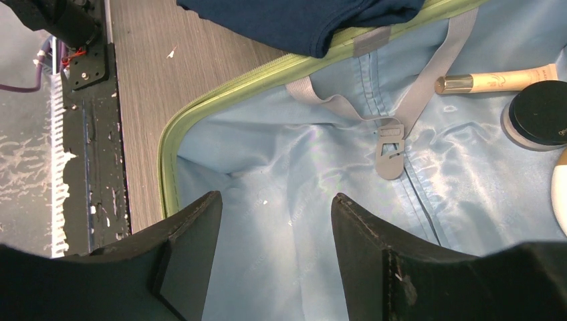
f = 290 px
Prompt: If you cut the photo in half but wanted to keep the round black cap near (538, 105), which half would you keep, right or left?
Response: right

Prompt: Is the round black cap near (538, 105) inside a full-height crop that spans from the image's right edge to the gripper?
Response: yes

